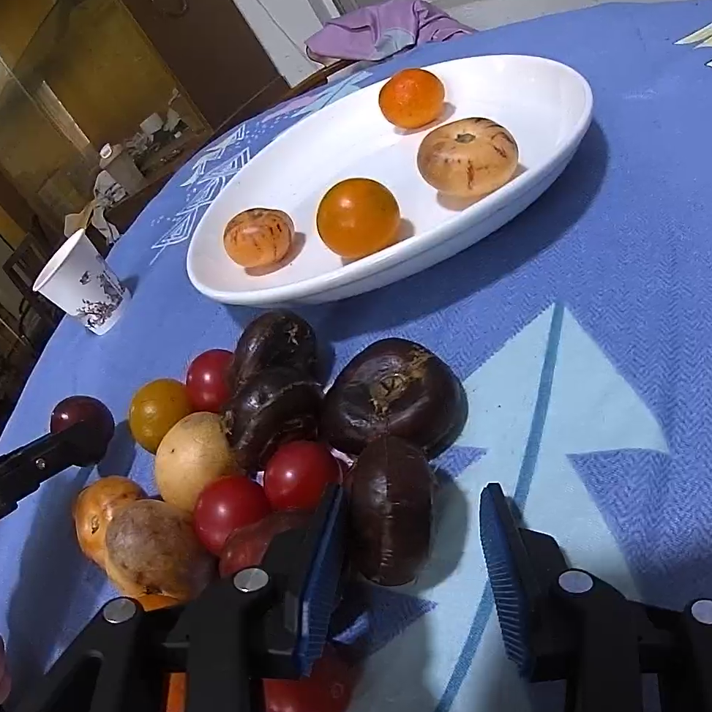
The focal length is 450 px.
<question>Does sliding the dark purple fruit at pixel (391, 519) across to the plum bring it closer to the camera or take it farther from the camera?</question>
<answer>farther</answer>
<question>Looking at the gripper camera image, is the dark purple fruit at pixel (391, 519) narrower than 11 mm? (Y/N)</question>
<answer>N</answer>
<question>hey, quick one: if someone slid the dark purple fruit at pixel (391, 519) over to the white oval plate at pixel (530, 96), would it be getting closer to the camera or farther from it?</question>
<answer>farther</answer>
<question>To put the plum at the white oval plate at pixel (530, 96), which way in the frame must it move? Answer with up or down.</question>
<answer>up</answer>
